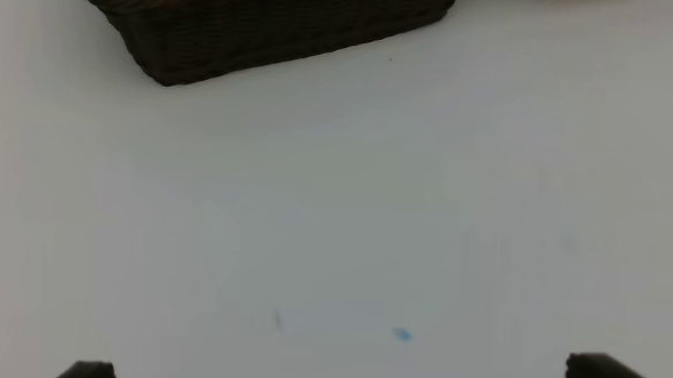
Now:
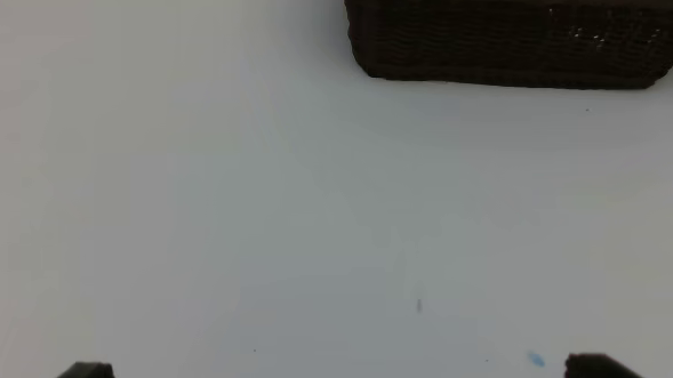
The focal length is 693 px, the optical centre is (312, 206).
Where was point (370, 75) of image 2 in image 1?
[165, 85]
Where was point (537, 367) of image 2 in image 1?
[408, 344]
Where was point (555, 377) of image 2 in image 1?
[427, 348]
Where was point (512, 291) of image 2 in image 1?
[366, 274]
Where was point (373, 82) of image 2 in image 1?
[171, 90]
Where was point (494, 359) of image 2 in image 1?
[366, 351]
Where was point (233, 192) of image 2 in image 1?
[51, 263]
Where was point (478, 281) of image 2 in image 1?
[331, 275]
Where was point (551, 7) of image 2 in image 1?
out of view
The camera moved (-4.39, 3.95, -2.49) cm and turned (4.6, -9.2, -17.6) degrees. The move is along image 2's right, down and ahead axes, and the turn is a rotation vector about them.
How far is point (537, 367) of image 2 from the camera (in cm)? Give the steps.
Same point in image 1: (408, 344)
Lens distortion: small
Corrected for the turn = (408, 344) rotated by (-4.6, 9.2, 17.6) degrees = (468, 449)
Disparity in y = 449 − 367 = 82 px
Pixels from centre = 449 − 206 = 243 px
Depth = (focal length × move down − pixels from centre × move ahead) ÷ disparity = (693 × 3.95 − 243 × (-2.49)) ÷ 82 = (2737.35 − (-605.07)) ÷ 82 = 3342.42 ÷ 82 = 40.8 cm
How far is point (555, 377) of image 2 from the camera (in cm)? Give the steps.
Same point in image 1: (427, 348)
Lens distortion: small
Corrected for the turn = (427, 348) rotated by (-4.6, 9.2, 17.6) degrees = (487, 460)
Disparity in y = 460 − 377 = 83 px
Pixels from centre = 460 − 206 = 254 px
Depth = (focal length × move down − pixels from centre × move ahead) ÷ disparity = (693 × 3.95 − 254 × (-2.49)) ÷ 83 = (2737.35 − (-632.46)) ÷ 83 = 3369.81 ÷ 83 = 40.6 cm
